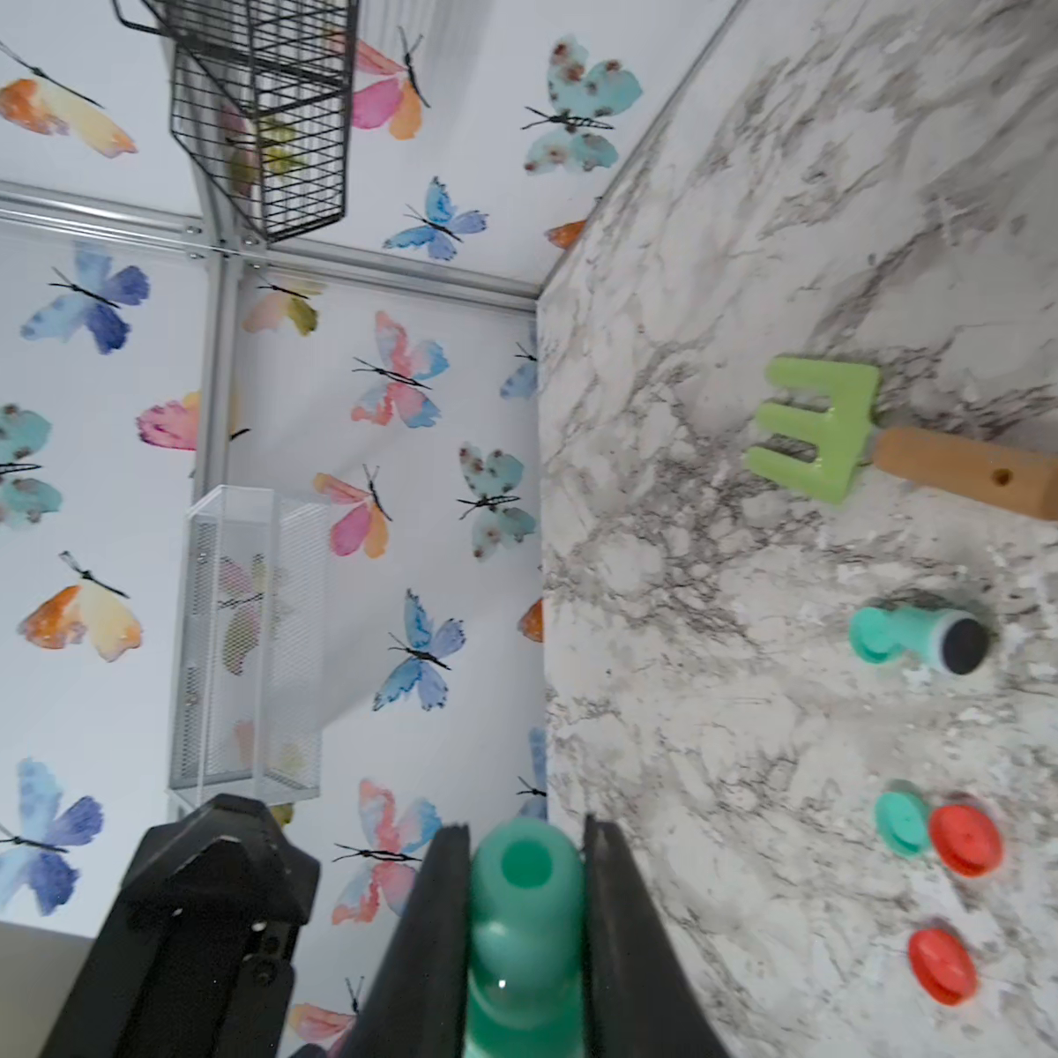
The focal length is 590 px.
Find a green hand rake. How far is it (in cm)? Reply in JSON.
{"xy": [825, 430], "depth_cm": 33.4}
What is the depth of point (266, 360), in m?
0.727
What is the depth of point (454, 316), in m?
0.813
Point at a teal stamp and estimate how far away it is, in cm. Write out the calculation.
Location: (525, 918)
Edge pixels: (470, 937), (582, 937)
Size in pixels = 582 - 470 = 112 px
Real size ≈ 1.4 cm
Depth = focal length × real size / size in pixels = 590 × 1.4 / 112 = 7.4 cm
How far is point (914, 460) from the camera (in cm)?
26.6
